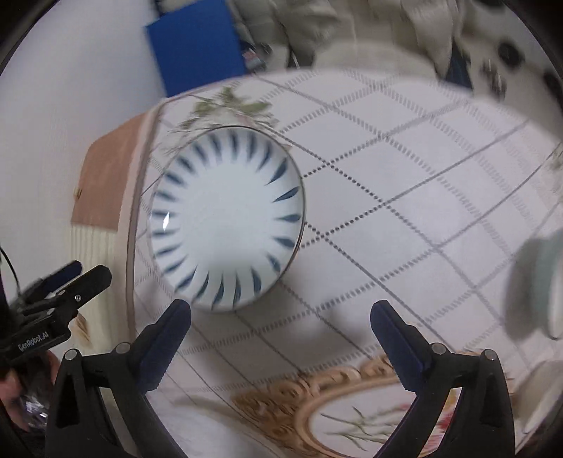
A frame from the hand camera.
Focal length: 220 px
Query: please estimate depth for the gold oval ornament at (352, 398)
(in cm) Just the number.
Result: 15.3
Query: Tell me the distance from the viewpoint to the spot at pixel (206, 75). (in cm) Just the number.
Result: 47.2
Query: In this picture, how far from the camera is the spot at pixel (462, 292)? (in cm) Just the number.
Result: 12.9
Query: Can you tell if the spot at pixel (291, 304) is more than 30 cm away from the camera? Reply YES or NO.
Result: NO
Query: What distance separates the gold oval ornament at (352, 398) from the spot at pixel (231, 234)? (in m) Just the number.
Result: 0.191
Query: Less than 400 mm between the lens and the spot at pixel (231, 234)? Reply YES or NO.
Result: YES
